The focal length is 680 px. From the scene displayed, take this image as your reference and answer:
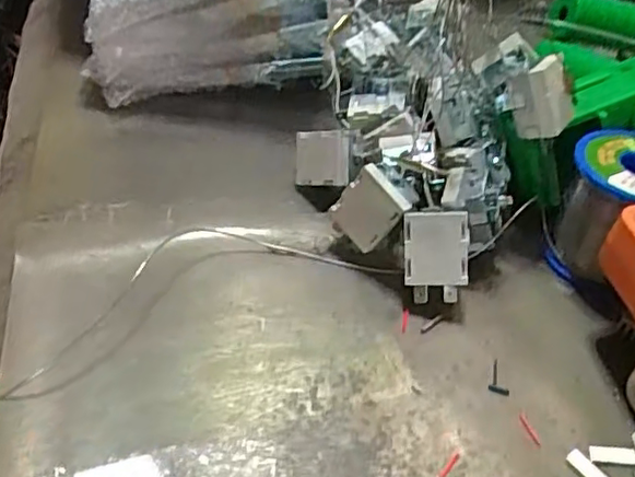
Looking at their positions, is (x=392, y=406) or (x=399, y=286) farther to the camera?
(x=399, y=286)

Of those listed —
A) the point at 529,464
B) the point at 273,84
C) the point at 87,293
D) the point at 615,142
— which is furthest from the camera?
the point at 273,84

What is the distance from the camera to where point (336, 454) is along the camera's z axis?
0.28 m

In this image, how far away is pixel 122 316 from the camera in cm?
32.1

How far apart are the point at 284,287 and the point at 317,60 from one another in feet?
0.63

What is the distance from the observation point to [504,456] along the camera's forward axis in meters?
0.28

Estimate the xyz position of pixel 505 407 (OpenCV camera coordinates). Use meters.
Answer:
(0.083, 0.075, 0.302)

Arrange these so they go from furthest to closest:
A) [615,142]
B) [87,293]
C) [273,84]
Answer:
[273,84], [615,142], [87,293]

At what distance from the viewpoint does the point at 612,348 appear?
0.33m

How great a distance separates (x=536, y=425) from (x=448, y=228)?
0.10 meters

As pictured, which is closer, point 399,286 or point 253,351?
point 253,351

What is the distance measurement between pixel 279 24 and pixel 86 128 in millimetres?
139

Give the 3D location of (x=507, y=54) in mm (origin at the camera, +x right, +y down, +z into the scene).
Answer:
(106, -102, 380)

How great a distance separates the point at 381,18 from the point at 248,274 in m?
0.25

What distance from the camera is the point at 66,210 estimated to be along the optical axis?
36.0cm

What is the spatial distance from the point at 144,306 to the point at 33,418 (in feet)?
0.23

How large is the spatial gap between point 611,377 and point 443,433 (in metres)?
0.09

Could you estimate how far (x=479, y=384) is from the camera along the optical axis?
0.31m

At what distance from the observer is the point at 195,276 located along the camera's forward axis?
33.7 cm

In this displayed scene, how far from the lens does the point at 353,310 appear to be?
0.33m

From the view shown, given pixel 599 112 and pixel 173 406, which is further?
pixel 599 112

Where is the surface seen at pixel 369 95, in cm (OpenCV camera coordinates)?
(3.3, -8.9, 42.6)

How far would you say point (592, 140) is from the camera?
0.35 metres
